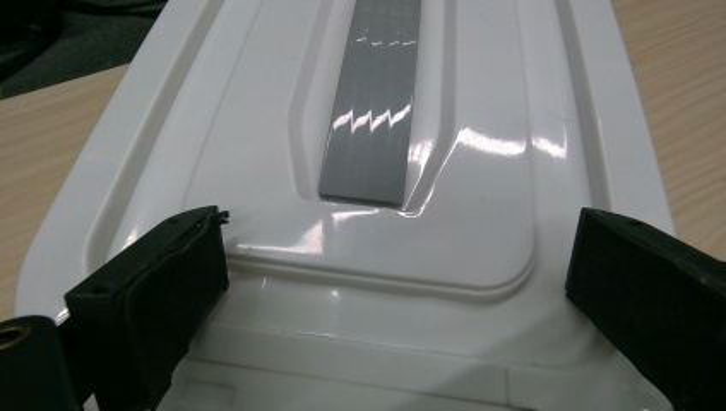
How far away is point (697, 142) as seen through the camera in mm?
274

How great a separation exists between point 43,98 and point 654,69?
506 mm

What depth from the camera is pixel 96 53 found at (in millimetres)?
1236

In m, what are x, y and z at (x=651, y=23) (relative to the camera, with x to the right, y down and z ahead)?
(0.263, -0.167, 0.337)

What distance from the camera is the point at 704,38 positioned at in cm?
32.7

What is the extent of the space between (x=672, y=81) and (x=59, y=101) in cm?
50.0

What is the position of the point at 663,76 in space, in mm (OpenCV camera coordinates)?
(249, -108, 306)

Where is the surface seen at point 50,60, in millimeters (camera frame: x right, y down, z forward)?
(-1038, -482, 1225)

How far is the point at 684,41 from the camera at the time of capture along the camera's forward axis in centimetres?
32.5

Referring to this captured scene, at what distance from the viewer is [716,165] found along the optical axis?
265mm

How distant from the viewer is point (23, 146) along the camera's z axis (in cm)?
27.7

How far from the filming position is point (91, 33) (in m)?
1.287

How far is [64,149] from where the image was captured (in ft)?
0.905

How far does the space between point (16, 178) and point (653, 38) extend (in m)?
0.525

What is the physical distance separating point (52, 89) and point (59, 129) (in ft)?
0.150

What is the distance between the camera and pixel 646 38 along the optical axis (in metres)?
0.327
